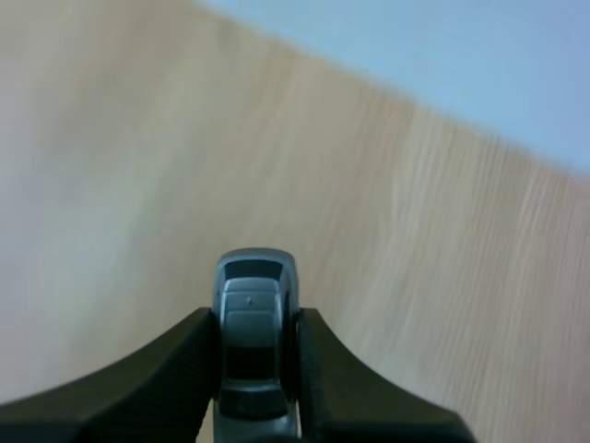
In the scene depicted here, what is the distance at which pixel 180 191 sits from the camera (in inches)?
7.62

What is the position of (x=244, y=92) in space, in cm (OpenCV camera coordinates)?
(-3.2, -7.9, 21.4)

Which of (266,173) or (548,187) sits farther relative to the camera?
(548,187)

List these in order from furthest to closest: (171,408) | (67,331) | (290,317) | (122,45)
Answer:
1. (122,45)
2. (67,331)
3. (290,317)
4. (171,408)

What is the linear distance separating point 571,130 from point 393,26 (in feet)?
0.386

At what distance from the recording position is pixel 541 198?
222 millimetres

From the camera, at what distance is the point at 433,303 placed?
196 millimetres

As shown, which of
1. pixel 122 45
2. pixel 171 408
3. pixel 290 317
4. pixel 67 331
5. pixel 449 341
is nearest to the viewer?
pixel 171 408

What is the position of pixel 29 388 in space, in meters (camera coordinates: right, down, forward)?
(-0.121, 0.074, 0.161)

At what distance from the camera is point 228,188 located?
0.647 ft

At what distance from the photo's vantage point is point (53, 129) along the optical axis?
0.193 metres

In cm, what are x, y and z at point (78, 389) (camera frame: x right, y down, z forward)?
(-3.9, 3.0, 6.4)

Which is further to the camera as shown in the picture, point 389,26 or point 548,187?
point 548,187

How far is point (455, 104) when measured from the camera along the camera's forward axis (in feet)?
0.714

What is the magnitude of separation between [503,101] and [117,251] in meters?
0.226

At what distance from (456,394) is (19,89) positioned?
289mm

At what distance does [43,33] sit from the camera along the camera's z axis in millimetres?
207

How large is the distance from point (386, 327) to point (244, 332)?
0.107 m

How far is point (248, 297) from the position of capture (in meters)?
0.107

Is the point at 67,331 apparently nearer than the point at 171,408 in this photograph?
No

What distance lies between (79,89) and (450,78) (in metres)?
0.211

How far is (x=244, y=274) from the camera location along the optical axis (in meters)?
0.109

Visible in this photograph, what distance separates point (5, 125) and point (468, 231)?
0.868 feet
